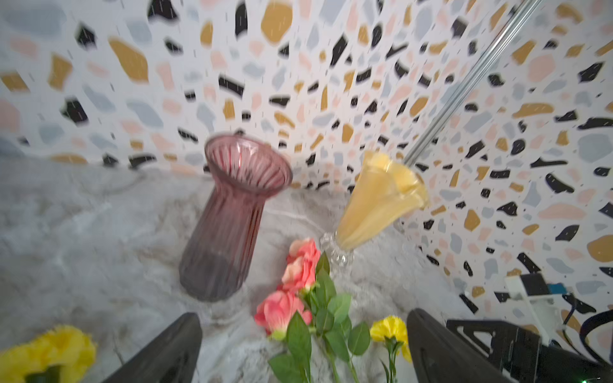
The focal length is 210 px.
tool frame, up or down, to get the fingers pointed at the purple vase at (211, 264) Down
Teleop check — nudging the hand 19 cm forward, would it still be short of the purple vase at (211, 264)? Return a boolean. False
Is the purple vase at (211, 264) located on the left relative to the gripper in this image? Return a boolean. True
